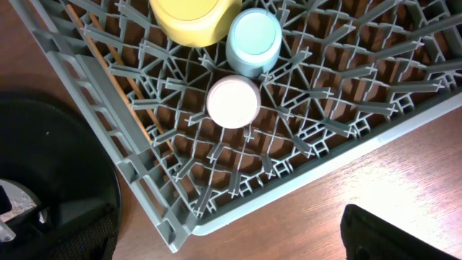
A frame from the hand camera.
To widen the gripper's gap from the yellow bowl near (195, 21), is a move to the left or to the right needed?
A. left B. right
B. right
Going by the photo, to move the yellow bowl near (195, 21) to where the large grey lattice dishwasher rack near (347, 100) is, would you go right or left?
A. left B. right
B. right
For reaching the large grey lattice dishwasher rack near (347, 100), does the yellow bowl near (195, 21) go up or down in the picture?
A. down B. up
A. down
